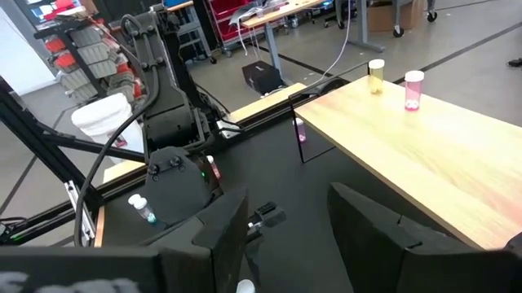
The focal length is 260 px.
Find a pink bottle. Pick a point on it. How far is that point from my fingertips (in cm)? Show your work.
Where the fingertips would meet: pixel (287, 192), depth ≈ 10.9 cm
Pink bottle: pixel (413, 77), depth ≈ 41.5 cm
Forward = object depth - fingertip depth = 41.5 - 10.9 = 30.6 cm
Right of the fingertips ≈ 23.0 cm
Down from the fingertips ≈ -13.0 cm
Straight-line distance = sqrt(forward^2 + right^2 + down^2) = sqrt(30.6^2 + 23.0^2 + (-13.0)^2) = 40.4 cm
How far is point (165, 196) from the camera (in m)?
0.272
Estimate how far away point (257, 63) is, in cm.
319.8
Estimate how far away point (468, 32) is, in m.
2.909
